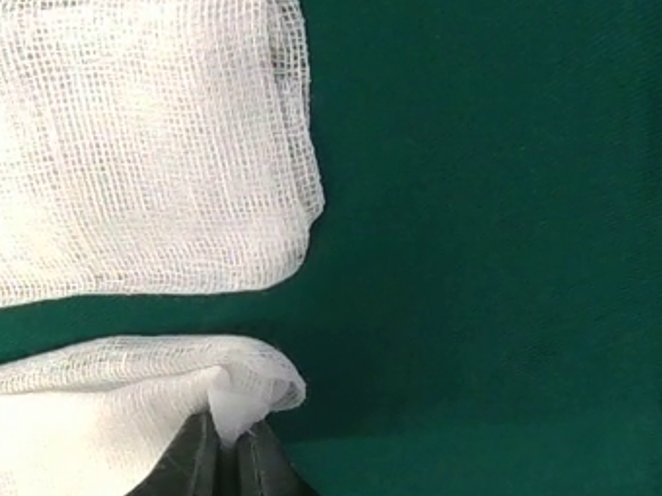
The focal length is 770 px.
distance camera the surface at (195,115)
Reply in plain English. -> The camera is separated from the surface at (195,115) by 11.7 cm.
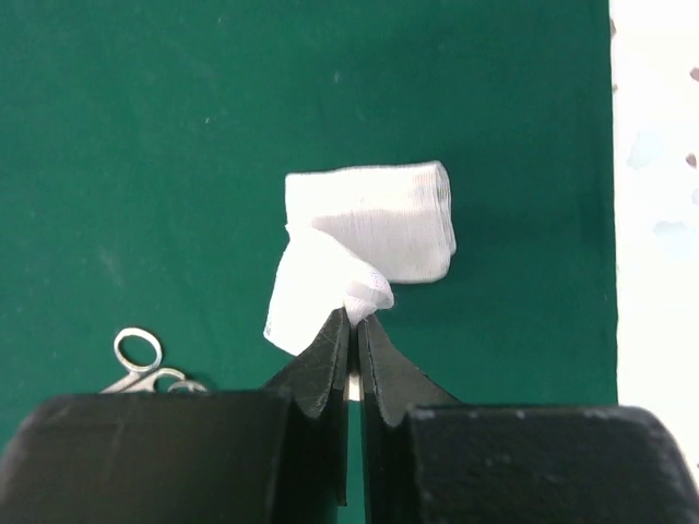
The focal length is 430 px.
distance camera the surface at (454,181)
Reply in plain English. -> The camera is separated from the surface at (454,181) by 17.0 cm.
